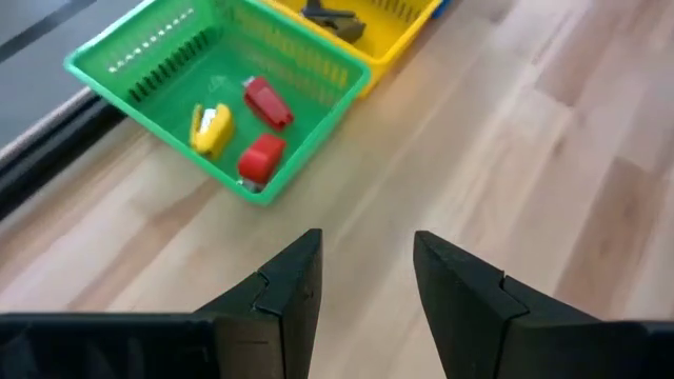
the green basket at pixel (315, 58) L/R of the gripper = Left.
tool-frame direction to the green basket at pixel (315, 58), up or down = Up.
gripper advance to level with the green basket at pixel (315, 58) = 15.4cm.
